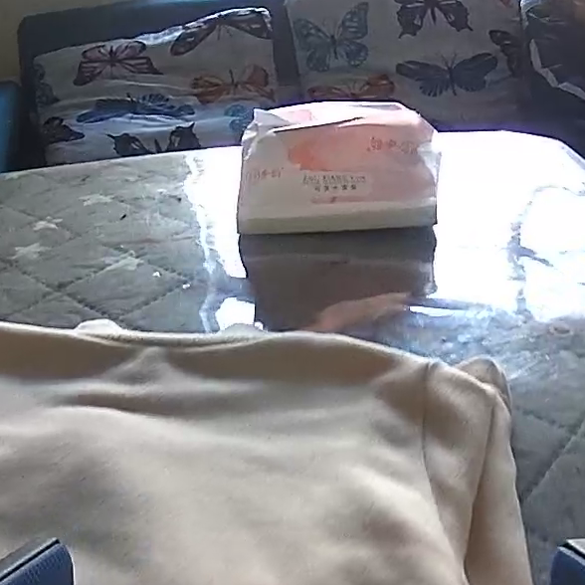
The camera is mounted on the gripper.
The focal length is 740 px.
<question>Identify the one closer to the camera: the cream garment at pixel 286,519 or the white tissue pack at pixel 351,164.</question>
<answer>cream garment</answer>
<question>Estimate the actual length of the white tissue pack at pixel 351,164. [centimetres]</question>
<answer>11.4</answer>
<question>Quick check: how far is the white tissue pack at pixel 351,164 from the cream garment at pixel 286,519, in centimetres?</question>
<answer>26.5</answer>
